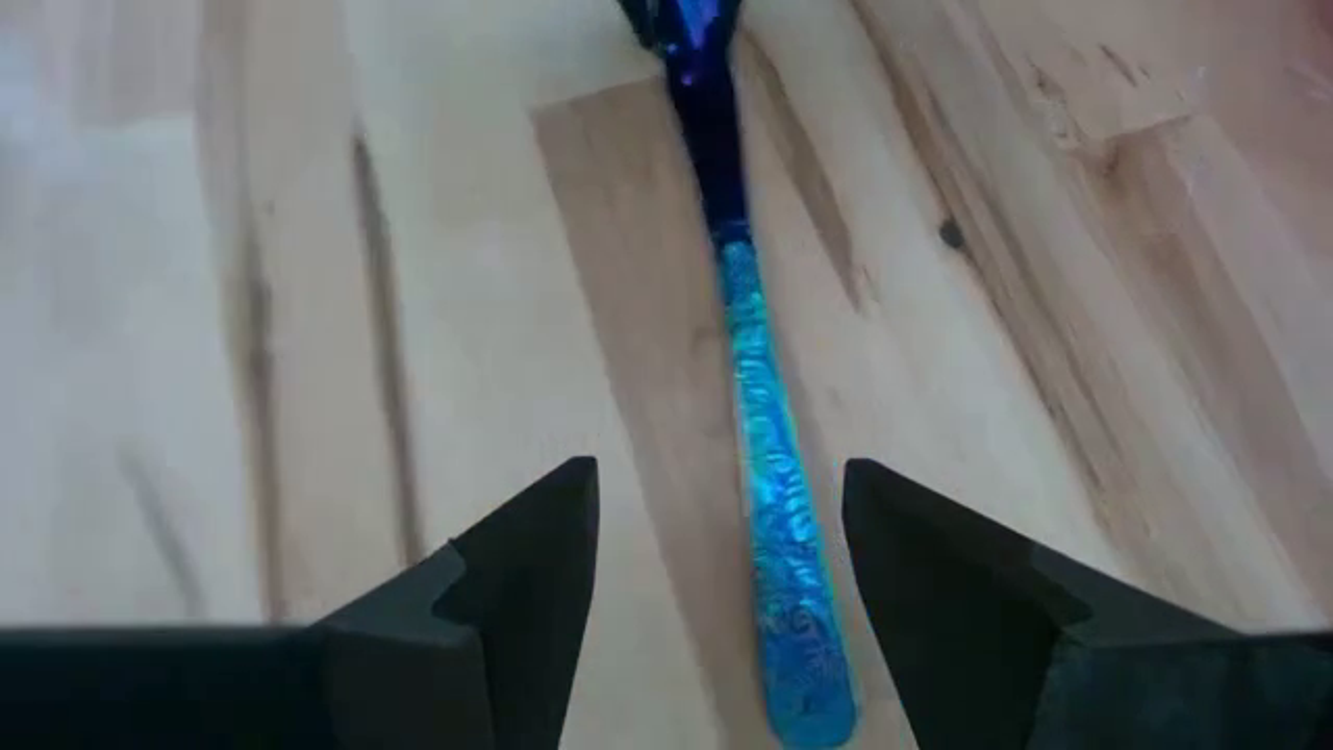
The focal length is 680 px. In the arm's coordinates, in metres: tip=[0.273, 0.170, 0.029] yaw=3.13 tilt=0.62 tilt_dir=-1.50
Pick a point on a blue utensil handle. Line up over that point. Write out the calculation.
Blue utensil handle: pixel (775, 523)
Where the gripper would land: (720, 505)
Error right in the picture: about 0.012 m
Error up in the picture: about -0.004 m
Picture right, in the arm's axes = (cos(yaw), sin(yaw)) = (cos(3.13), sin(3.13)) = (-1.000, 0.012)
Picture up, in the arm's axes = (-sin(yaw), cos(yaw)) = (-0.012, -1.000)
Move = error right * picture right + error up * picture up = 0.012 * (-1.000, 0.012) + (-0.004) * (-0.012, -1.000) = (-0.012, 0.004) m
Target = tip + move = (0.273, 0.170) + (-0.012, 0.004) = (0.261, 0.174) m
Length of the move = sqrt((-0.012)^2 + 0.004^2) = 0.013 m
Lined up before moving (within 0.02 m)? 0.013 < 0.02, so yes
